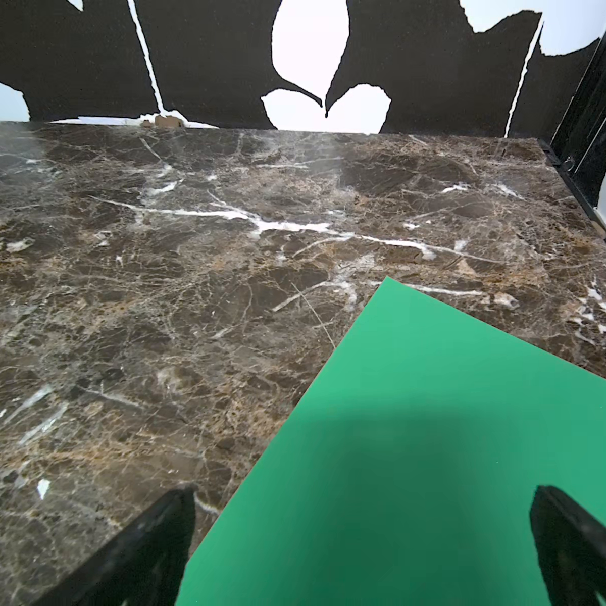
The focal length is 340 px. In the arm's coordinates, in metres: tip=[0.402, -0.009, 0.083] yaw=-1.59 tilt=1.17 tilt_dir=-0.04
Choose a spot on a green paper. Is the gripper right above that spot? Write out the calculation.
Green paper: at (379, 506)
Where the gripper would land: (345, 546)
Offset right in the image ≈ 0.015 m
Offset up in the image ≈ 0.015 m
Image right, in the arm's axes = (cos(yaw), sin(yaw)) = (cos(-1.59), sin(-1.59)) = (-0.019, -1.000)
Image up, in the arm's axes = (-sin(yaw), cos(yaw)) = (1.000, -0.019)
Move = offset right × image right + offset up × image up = 0.015 × (-0.019, -1.000) + 0.015 × (1.000, -0.019) = (0.015, -0.015) m
New position = tip + move = (0.402, -0.009) + (0.015, -0.015) = (0.417, -0.024) m
Length of the move = √(0.015² + (-0.015)²) = 0.021 m
Lined up (within 0.02 m)? 0.021 ≥ 0.02, so no
